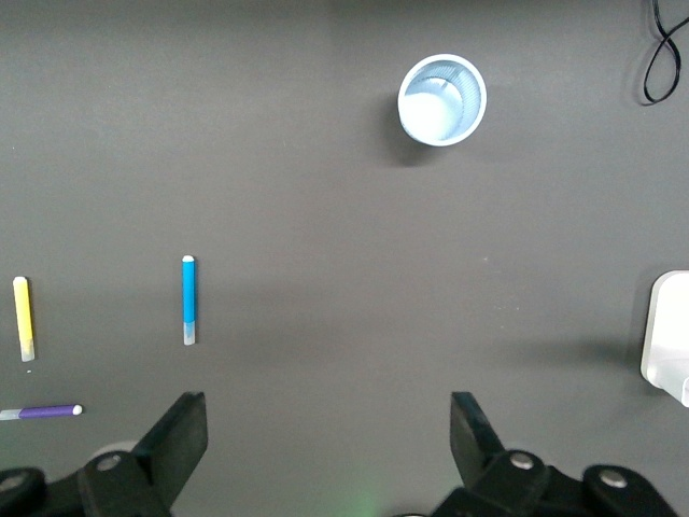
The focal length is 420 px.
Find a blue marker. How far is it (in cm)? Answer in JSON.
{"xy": [187, 263], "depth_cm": 58.2}
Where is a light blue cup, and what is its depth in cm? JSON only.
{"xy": [441, 101], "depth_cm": 51.5}
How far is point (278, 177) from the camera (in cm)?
55.4
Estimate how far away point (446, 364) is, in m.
0.605
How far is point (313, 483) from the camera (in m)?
0.664
